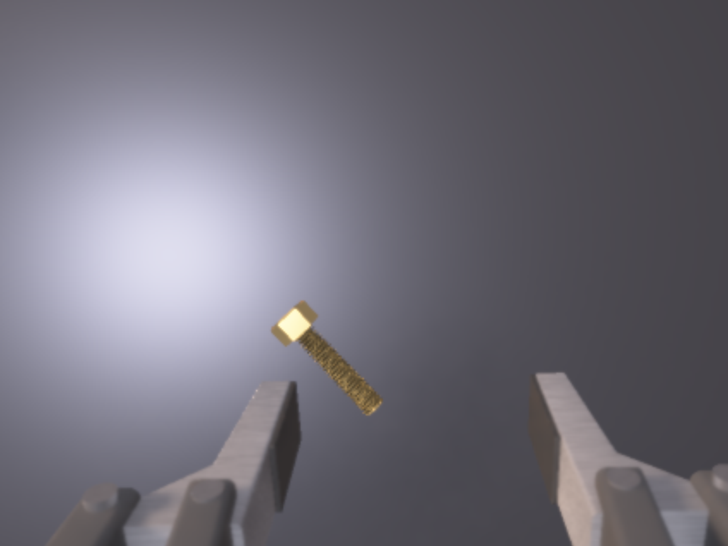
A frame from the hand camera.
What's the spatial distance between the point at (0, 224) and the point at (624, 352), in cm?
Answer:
15.8 cm
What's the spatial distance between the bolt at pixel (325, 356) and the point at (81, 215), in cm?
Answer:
6.7 cm
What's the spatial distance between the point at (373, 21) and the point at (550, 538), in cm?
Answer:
14.2 cm
